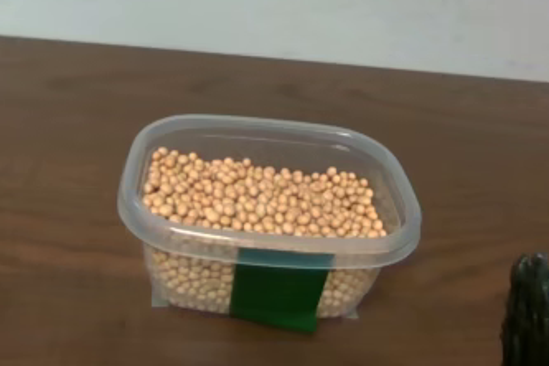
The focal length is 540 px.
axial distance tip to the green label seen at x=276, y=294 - 14.8 centimeters
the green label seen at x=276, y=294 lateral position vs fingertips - 2.5 centimeters right
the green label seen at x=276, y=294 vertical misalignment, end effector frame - 11.9 centimeters down
